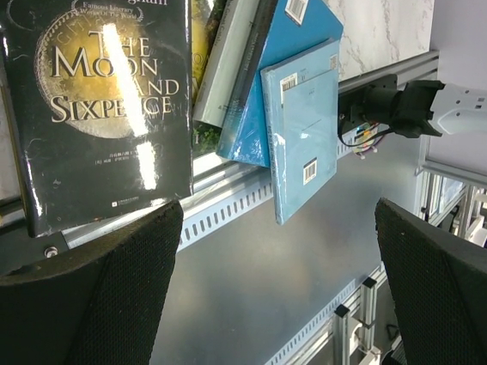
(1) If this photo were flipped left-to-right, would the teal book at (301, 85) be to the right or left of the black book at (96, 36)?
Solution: left
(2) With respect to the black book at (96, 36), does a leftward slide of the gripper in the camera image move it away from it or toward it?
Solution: toward it
